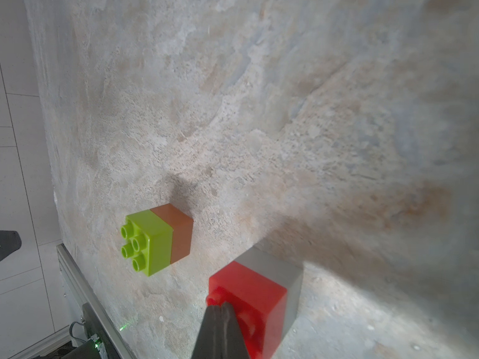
Question: Is `depth(the lime green brick at (147, 233)) - depth(the red lego brick at (255, 297))` positive or negative?
Answer: positive

Question: Under the convention that brightness falls off with distance from the lens in a depth image, which object shows up more brightly, the red lego brick at (255, 297) or the lime green brick at (147, 233)?
Answer: the red lego brick

Question: Which side of the red lego brick at (255, 297) is the inner side, facing the brown brick at (182, 223), in the image, right or left?
Answer: left

Question: Turn the picture a quarter turn clockwise: would the red lego brick at (255, 297) be below or above the brown brick at (182, 223)?
Answer: below

Question: Taking the top-left corner as the origin, which would have the minimum y pixel coordinate, the red lego brick at (255, 297) or the lime green brick at (147, 233)?
Answer: the lime green brick

Question: Reading the image from its top edge downward, does the lime green brick at (147, 233) come before the red lego brick at (255, 297)?
Answer: yes

